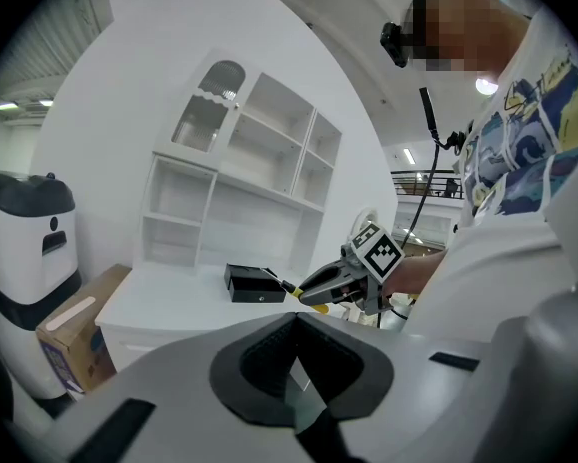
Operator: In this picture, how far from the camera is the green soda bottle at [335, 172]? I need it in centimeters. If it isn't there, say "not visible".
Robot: not visible
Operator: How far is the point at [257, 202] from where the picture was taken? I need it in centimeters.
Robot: roughly 96.8 centimeters
